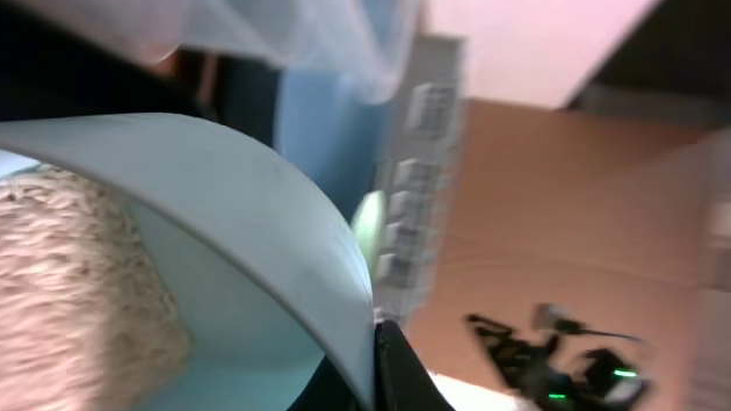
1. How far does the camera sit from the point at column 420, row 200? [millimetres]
464
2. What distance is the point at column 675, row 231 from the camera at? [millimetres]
955
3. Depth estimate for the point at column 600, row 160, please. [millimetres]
1005
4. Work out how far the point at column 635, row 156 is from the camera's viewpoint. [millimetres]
984
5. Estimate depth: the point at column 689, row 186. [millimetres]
951
